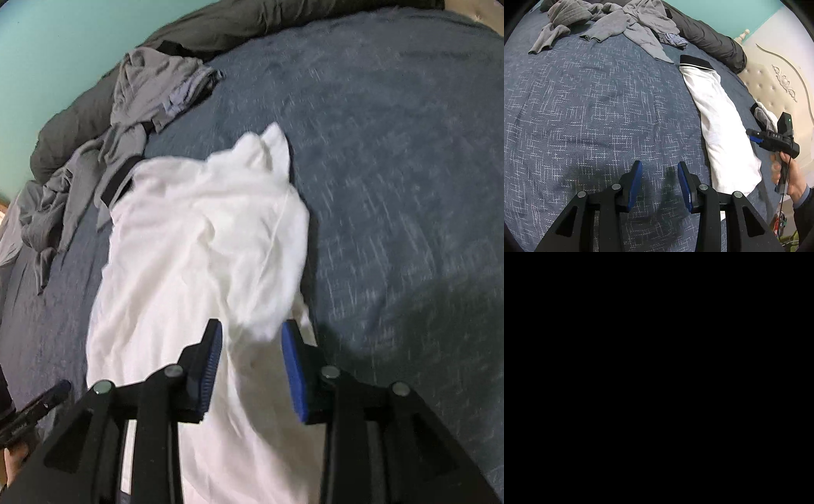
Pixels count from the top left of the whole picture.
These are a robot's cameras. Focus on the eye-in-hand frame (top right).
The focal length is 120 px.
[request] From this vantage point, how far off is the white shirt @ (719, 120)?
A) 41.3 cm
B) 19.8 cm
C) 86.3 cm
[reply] B) 19.8 cm
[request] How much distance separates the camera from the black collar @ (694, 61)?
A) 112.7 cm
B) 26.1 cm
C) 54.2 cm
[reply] B) 26.1 cm
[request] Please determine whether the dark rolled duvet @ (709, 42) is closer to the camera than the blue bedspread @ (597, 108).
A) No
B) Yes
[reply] A) No
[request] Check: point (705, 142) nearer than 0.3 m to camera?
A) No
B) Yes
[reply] B) Yes
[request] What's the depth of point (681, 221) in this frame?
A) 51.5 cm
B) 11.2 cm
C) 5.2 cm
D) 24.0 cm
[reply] B) 11.2 cm
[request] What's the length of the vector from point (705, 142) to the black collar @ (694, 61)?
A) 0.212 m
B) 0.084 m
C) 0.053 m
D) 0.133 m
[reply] A) 0.212 m
